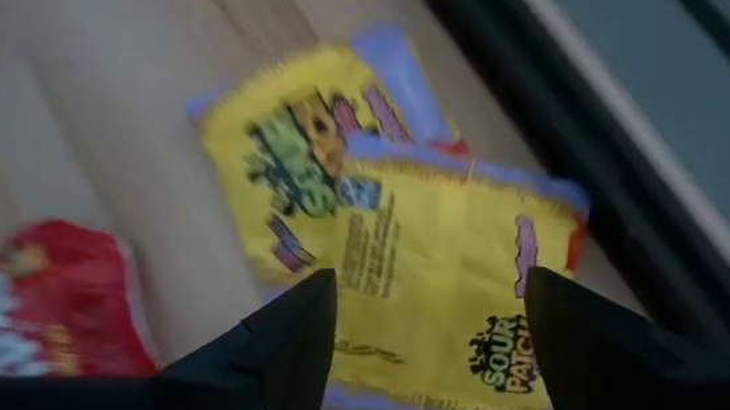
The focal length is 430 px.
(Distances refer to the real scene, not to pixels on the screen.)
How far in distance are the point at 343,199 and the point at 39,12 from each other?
0.132 meters

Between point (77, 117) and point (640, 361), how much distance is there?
0.562 ft

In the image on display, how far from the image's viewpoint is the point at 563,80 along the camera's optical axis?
0.129 metres

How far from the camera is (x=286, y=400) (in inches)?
2.73

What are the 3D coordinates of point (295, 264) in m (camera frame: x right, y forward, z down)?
(-0.021, 0.132, 0.018)

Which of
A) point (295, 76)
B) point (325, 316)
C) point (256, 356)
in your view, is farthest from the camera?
point (295, 76)

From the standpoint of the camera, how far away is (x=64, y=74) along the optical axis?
15.2 centimetres

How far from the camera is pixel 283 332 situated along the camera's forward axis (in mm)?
72

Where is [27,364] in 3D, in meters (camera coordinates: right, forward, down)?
(-0.092, 0.119, 0.044)

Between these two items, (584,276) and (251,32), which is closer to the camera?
(584,276)

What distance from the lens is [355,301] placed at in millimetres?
119

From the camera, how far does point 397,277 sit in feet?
0.390

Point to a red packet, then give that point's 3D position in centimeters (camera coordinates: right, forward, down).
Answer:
[32,296], at (-9.3, 12.3, 2.6)

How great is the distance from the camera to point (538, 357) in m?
0.093

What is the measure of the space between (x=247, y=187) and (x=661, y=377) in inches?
4.46

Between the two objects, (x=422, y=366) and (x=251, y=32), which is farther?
(x=251, y=32)

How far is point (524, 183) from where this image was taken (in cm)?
12.9

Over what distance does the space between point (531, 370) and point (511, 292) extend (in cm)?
2.2
